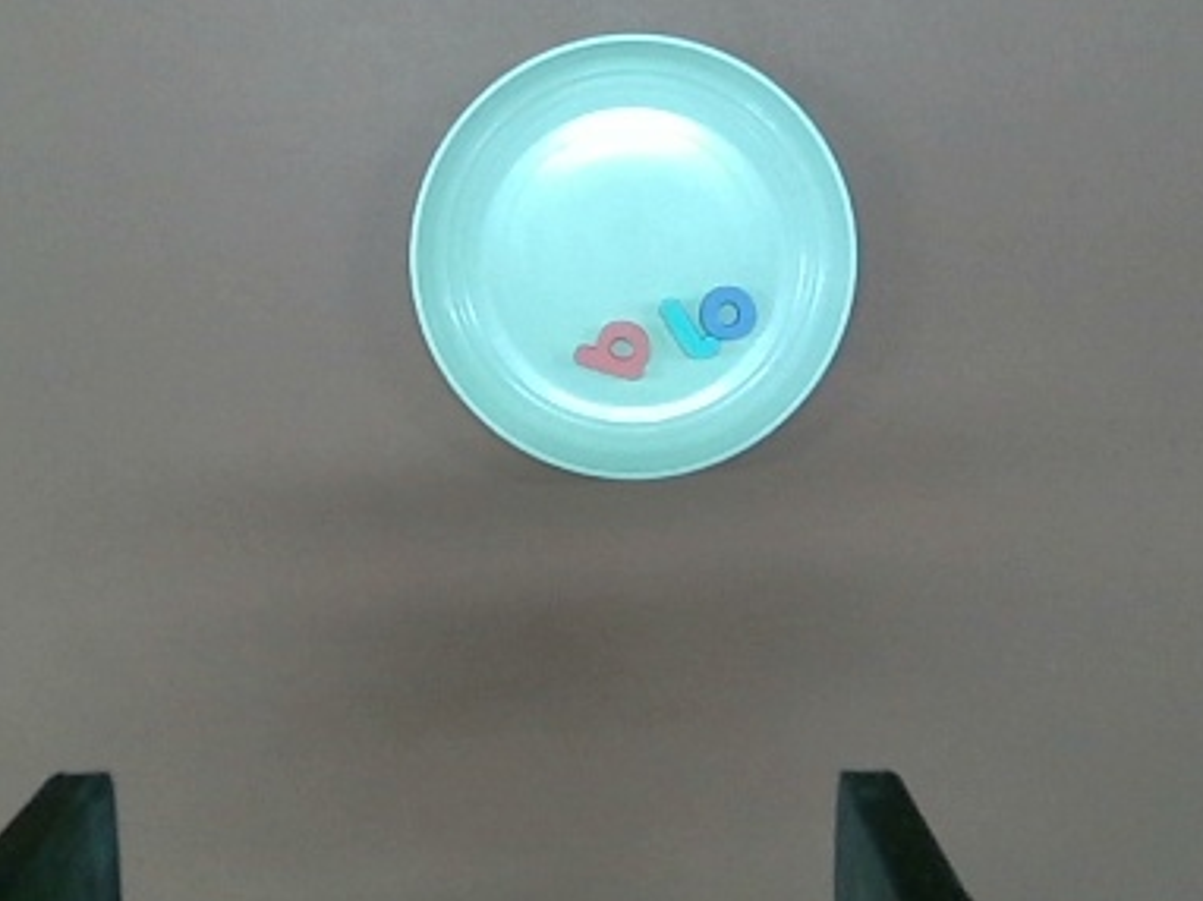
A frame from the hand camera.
the pale mint-green plate at (634, 206) span across (centimetres) = 19.6
the pale mint-green plate at (634, 206) depth value (centimetres) = 55.7
